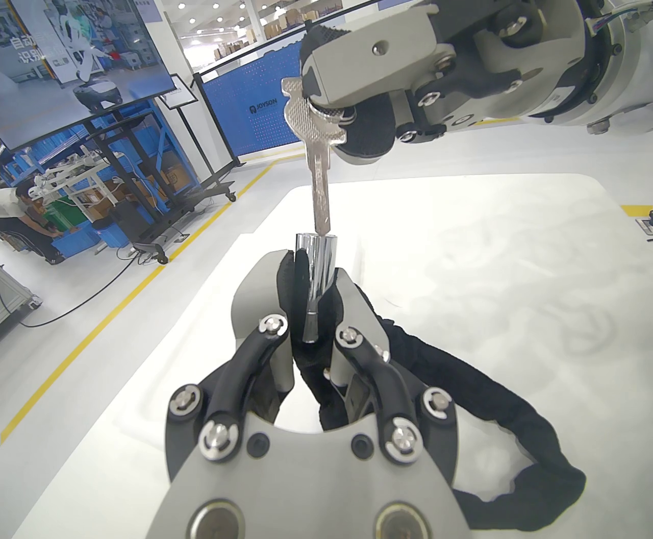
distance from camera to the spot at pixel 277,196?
About 226 cm.
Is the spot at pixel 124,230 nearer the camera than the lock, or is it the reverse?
The lock.
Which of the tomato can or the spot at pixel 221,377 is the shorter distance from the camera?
Not in view.
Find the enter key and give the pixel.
Not in view.
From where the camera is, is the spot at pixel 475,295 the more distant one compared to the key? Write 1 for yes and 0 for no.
1
